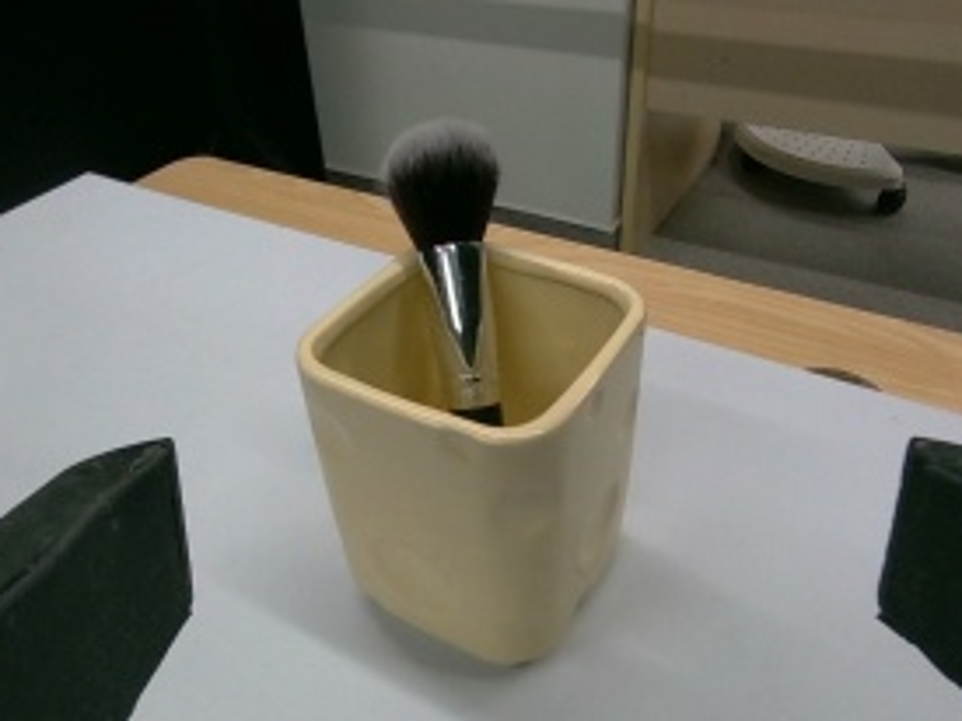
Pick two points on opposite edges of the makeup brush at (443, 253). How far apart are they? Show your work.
Actual size ≈ 7.5 cm
Opposite edges: (441, 120), (445, 372)
Apparent size = √((445 − 441)² + (372 − 120)²) = 252 px
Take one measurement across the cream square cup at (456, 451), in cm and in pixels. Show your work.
Actual size ≈ 9.6 cm
Opposite edges: (317, 438), (627, 469)
Apparent size = √((627 − 317)² + (469 − 438)²) = 312 px
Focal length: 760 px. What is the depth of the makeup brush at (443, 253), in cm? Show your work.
Depth = focal length × actual size ÷ apparent size = 760 × 7.5 ÷ 252 = 22.6 cm
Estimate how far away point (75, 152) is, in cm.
139.5
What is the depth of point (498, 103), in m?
1.518
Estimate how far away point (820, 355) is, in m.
0.398
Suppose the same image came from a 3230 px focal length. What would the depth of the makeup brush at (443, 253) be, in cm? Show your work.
Depth = focal length × actual size ÷ apparent size = 3230 × 7.5 ÷ 252 = 96.1 cm
